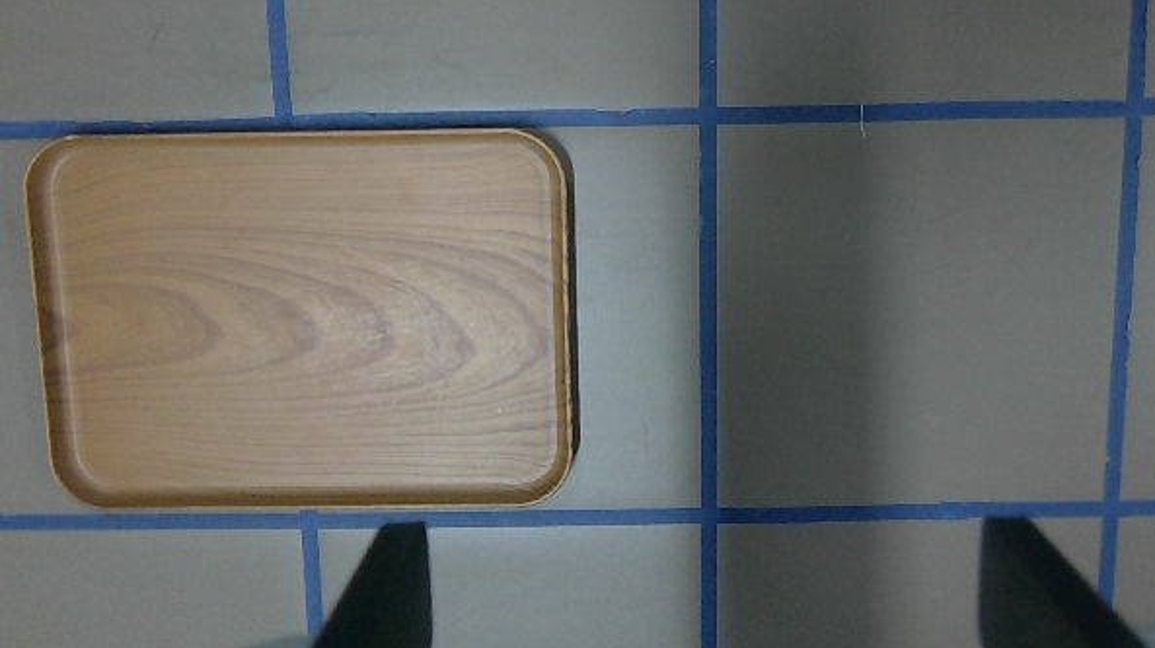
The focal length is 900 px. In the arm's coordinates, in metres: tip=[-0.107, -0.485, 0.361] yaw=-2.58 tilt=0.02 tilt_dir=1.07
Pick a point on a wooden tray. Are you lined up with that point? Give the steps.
Wooden tray: at (293, 320)
Where the gripper would land: (659, 244)
Offset right in the picture ≈ -0.215 m
Offset up in the picture ≈ -0.043 m
Picture right, in the arm's axes = (cos(yaw), sin(yaw)) = (cos(-2.58), sin(-2.58)) = (-0.846, -0.533)
Picture up, in the arm's axes = (-sin(yaw), cos(yaw)) = (0.533, -0.846)
Move = offset right × picture right + offset up × picture up = -0.215 × (-0.846, -0.533) + (-0.043) × (0.533, -0.846) = (0.159, 0.151) m
Target = tip + move = (-0.107, -0.485) + (0.159, 0.151) = (0.052, -0.334) m
Length of the move = √(0.159² + 0.151²) = 0.219 m
Lined up (within 0.02 m)? 0.219 ≥ 0.02, so no
